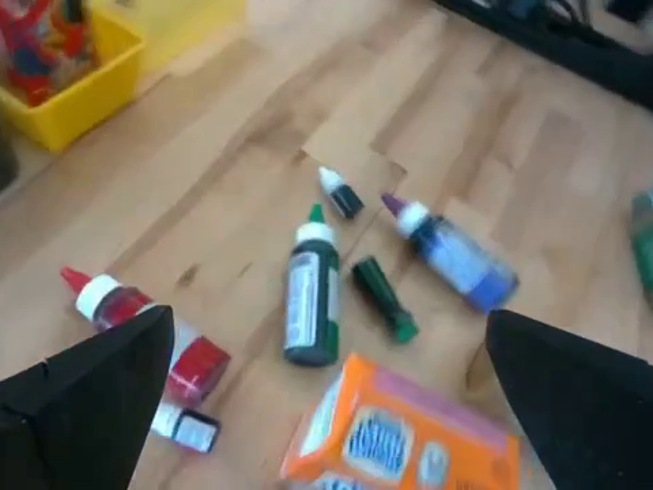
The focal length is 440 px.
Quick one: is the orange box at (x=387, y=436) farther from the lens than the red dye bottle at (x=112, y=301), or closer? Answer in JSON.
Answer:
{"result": "closer"}
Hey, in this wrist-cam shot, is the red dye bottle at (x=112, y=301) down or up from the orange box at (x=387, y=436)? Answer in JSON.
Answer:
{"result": "up"}
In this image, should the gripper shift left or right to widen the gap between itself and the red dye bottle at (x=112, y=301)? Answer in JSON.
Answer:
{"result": "right"}
